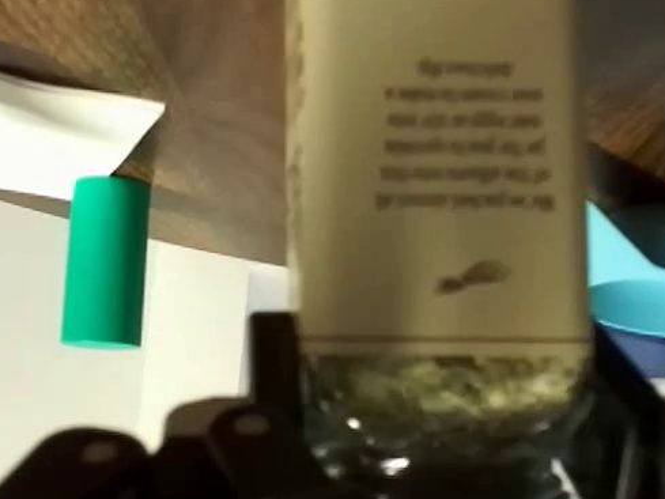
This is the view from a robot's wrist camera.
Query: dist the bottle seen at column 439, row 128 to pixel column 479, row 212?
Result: 14 mm
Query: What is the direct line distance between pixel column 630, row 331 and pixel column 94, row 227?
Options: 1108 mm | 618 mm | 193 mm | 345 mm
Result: 193 mm
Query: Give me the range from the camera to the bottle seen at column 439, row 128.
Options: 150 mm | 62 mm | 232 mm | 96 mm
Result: 150 mm
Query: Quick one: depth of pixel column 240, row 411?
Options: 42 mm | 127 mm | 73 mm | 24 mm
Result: 127 mm
